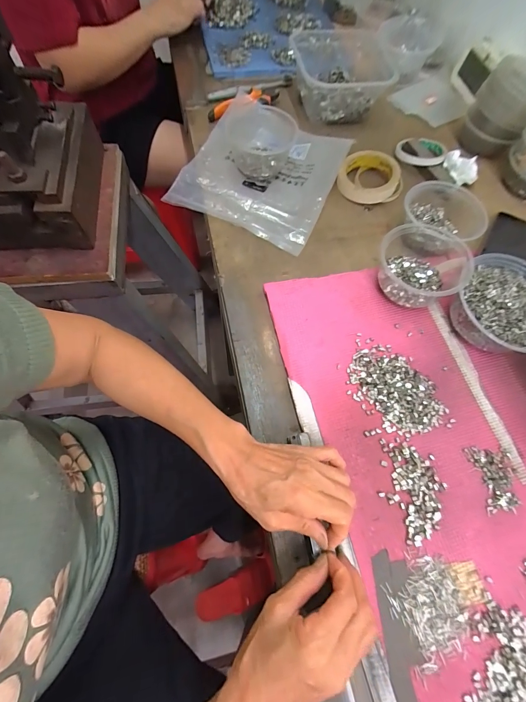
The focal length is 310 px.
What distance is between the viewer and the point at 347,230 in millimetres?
491

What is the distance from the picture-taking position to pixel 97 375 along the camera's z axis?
32.4cm

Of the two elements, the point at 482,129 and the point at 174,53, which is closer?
the point at 482,129

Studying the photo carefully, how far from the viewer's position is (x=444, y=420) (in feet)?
1.216

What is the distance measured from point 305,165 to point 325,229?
0.132m

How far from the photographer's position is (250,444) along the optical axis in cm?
30.5

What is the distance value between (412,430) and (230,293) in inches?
11.50

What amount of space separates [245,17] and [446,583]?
1053 millimetres

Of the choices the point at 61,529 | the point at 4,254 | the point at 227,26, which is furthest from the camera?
the point at 227,26

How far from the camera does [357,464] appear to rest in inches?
13.71

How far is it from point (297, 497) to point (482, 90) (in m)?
0.720

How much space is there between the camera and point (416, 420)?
36.6cm

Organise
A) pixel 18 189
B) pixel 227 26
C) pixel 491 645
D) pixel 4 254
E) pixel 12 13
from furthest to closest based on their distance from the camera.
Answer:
1. pixel 227 26
2. pixel 12 13
3. pixel 4 254
4. pixel 18 189
5. pixel 491 645

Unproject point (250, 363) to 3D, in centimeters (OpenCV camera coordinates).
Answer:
(-1.6, 1.6, 39.9)

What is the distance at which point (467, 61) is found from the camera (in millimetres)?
624

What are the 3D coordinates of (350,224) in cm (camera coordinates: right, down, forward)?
(14.1, -20.3, 49.5)

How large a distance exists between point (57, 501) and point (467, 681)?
39.4cm

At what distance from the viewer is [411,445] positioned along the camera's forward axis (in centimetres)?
35.7

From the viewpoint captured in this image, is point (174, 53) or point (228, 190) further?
point (174, 53)

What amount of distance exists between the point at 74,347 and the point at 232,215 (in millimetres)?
308

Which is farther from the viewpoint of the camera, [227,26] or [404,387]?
[227,26]

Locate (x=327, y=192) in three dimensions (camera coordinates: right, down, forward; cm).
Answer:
(10.4, -25.7, 50.2)

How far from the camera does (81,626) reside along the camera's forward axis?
0.347 m
